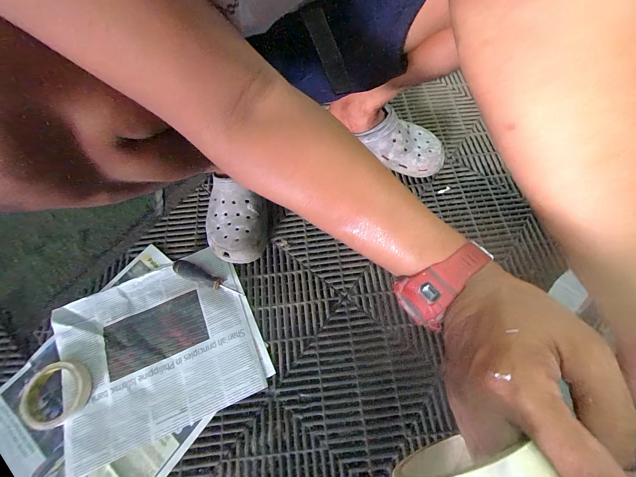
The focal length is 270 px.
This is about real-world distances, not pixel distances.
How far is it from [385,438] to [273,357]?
8.40 inches

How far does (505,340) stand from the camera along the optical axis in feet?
0.482

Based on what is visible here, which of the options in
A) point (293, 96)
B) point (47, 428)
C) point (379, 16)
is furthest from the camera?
point (47, 428)

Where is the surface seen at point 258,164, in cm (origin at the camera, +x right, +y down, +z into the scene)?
(-4.5, -5.6, 20.2)

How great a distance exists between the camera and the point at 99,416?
1.396ft

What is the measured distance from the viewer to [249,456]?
0.409 metres

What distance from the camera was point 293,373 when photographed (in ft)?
1.494

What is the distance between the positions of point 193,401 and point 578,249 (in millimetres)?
526

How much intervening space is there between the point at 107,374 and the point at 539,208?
0.628 meters

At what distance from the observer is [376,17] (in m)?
0.309

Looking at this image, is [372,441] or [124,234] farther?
[124,234]

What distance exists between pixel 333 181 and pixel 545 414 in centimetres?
17.5

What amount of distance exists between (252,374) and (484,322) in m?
0.396

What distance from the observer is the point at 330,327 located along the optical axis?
481 mm

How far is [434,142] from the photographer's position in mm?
578

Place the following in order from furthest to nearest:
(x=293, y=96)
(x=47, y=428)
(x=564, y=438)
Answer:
(x=47, y=428) → (x=293, y=96) → (x=564, y=438)

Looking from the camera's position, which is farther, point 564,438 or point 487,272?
point 487,272

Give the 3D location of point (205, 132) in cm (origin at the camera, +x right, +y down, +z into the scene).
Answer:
(-8.1, -7.6, 19.3)

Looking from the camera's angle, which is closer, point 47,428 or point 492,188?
point 47,428

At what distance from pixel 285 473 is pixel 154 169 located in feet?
1.495

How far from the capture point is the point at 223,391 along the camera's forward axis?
43.7 cm

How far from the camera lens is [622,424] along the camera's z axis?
0.124m

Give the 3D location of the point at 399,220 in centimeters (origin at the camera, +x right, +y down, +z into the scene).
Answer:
(6.3, -1.4, 20.9)
